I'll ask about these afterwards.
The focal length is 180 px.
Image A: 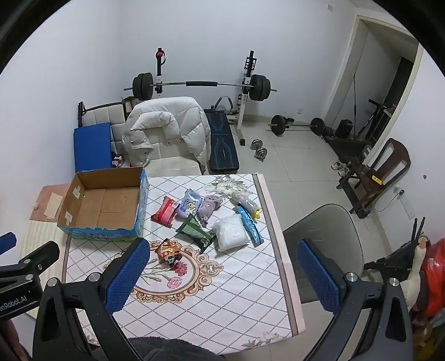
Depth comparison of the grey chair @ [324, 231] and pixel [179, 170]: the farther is pixel [179, 170].
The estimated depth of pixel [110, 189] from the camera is 634 mm.
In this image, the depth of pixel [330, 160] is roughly 2130 mm.
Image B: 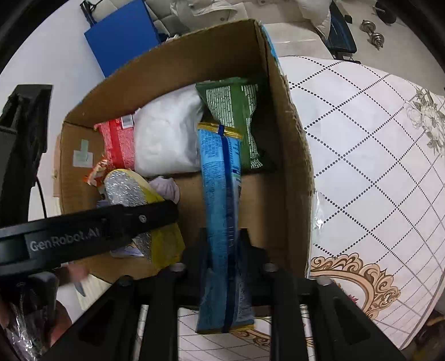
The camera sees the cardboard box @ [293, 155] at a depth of 127 mm.
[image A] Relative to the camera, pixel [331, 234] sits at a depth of 564 mm.
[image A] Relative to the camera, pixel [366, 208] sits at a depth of 1593 mm.
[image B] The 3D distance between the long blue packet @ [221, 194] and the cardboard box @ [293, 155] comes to 62 mm.
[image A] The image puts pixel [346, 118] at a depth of 2455 mm.
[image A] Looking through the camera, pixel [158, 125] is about 1004 mm away.
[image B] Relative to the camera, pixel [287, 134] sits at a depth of 131 mm.
